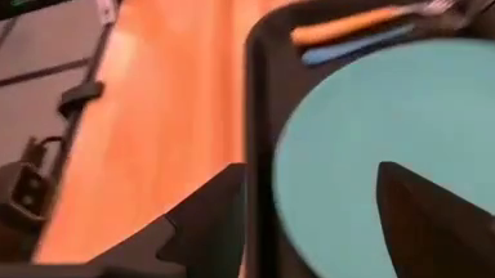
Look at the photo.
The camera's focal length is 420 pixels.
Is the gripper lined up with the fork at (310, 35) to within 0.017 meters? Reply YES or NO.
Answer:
NO
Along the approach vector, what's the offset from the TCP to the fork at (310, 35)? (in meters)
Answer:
Something like 0.338 meters.
